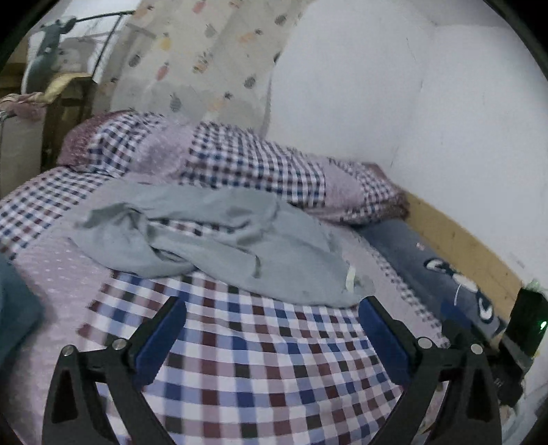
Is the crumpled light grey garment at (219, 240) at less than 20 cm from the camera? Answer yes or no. no
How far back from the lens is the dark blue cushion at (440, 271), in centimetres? It's 72.3 cm away.
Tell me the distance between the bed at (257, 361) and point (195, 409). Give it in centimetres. Close to 13.5 cm.
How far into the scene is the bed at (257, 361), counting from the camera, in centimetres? About 28.7 cm.
